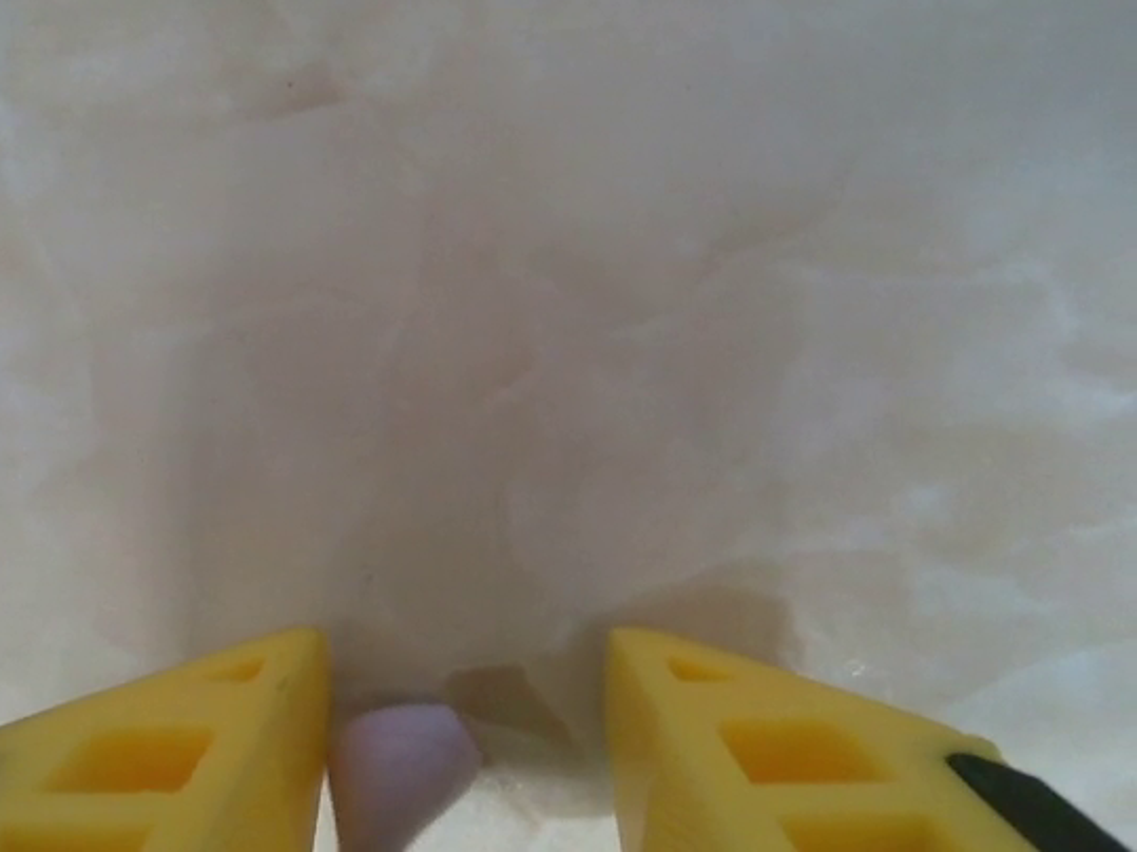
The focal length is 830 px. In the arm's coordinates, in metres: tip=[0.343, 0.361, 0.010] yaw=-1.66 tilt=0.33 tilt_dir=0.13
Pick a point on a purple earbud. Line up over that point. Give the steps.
Purple earbud: pixel (401, 768)
Where the gripper would land: (468, 666)
Offset right in the picture ≈ -0.006 m
Offset up in the picture ≈ -0.005 m
Picture right, in the arm's axes = (cos(yaw), sin(yaw)) = (cos(-1.66), sin(-1.66)) = (-0.089, -0.996)
Picture up, in the arm's axes = (-sin(yaw), cos(yaw)) = (0.996, -0.089)
Move = offset right × picture right + offset up × picture up = -0.006 × (-0.089, -0.996) + (-0.005) × (0.996, -0.089) = (-0.004, 0.006) m
New position = tip + move = (0.343, 0.361) + (-0.004, 0.006) = (0.339, 0.367) m
Distance to move = √((-0.004)² + 0.006²) = 0.007 m
Lined up before the move (within 0.02 m)? 0.007 < 0.02, so yes
